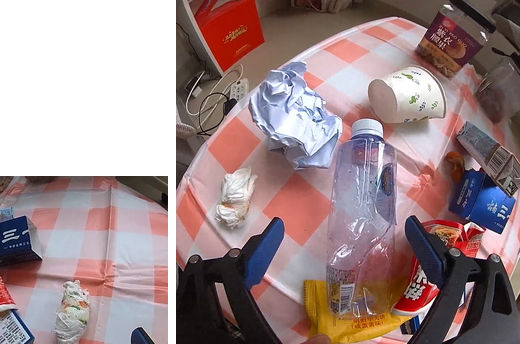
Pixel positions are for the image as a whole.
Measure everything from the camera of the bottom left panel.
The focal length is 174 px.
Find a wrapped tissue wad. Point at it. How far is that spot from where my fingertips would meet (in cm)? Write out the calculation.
Where the fingertips would meet: pixel (63, 330), depth: about 12.9 cm
Wrapped tissue wad: pixel (73, 315), depth: about 18.7 cm
Forward = object depth - fingertip depth = 18.7 - 12.9 = 5.8 cm
Right of the fingertips: about 1.2 cm
Down from the fingertips: about 0.0 cm
Straight-line distance = sqrt(forward^2 + right^2 + down^2) = sqrt(5.8^2 + 1.2^2 + 0.0^2) = 5.9 cm
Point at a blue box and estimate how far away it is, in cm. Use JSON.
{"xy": [5, 243], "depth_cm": 23.9}
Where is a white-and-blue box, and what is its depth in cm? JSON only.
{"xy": [5, 343], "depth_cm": 20.3}
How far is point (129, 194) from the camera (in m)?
0.289
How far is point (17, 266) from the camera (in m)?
0.273
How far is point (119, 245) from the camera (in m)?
0.243
